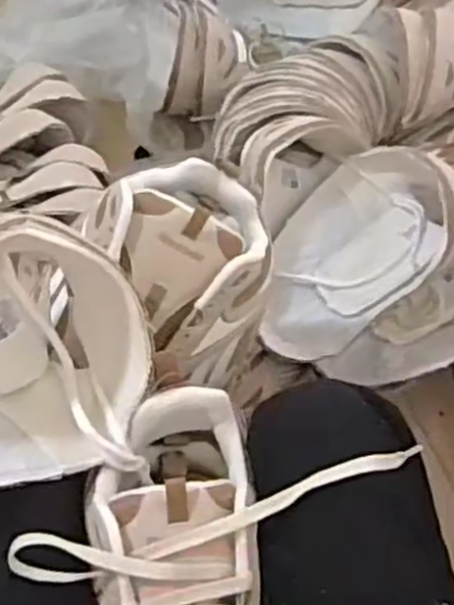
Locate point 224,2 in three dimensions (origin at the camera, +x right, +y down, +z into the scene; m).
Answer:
(-0.004, -0.447, 1.118)

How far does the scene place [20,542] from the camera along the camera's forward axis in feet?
1.378

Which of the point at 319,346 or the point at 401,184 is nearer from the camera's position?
the point at 319,346

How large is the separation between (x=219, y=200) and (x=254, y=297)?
76 millimetres

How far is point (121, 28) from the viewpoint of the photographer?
84.5cm

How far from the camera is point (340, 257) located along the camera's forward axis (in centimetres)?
78.6

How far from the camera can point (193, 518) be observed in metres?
0.435

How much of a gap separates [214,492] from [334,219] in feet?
1.372

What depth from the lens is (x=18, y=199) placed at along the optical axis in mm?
716

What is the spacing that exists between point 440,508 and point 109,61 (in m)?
0.592

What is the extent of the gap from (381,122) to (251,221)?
375 mm

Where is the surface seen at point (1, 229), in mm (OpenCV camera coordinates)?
(-125, -40, 423)

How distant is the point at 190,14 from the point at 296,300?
1.385 ft

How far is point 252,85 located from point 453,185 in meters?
0.259

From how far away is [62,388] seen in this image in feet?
1.647

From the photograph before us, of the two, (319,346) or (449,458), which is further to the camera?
(449,458)

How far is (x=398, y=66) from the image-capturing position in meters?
0.868

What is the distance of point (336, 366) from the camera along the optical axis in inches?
30.43

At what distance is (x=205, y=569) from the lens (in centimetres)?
43.5

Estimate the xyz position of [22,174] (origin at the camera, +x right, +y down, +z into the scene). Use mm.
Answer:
(-200, -125, 739)
